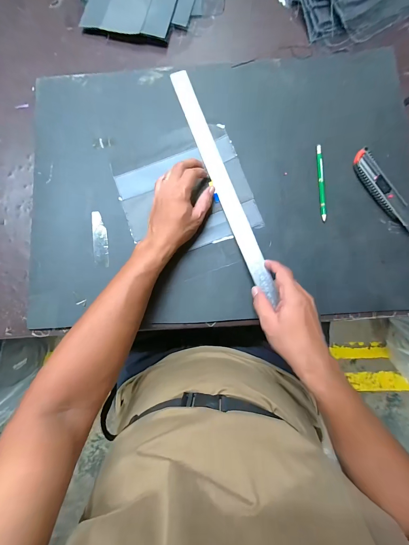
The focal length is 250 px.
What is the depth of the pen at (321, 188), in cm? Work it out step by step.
Edge pixels: (318, 144), (324, 222)
Physical size parallel to the image plane: about 13.5 cm
Size in the image = sqrt((324 - 318)^2 + (222 - 144)^2) = 78 px
Depth = focal length * physical size / size in the image = 250 * 13.5 / 78 = 43.3 cm
